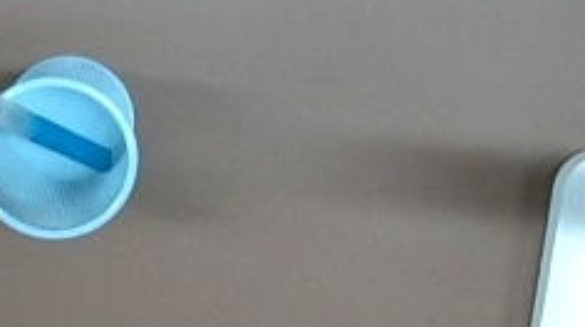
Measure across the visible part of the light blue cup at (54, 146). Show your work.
Real size ~ 10.7 cm
Edge pixels: (54, 58), (54, 239)
Apparent size = 239 - 58 = 181 px
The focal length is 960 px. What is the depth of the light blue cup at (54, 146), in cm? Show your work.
Depth = focal length * real size / apparent size = 960 * 10.7 / 181 = 56.8 cm
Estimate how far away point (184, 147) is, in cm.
61.0
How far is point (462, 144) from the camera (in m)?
0.61
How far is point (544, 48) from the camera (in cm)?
60.6
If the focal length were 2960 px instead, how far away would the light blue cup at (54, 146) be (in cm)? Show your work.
Depth = focal length * real size / apparent size = 2960 * 10.7 / 181 = 175.0 cm
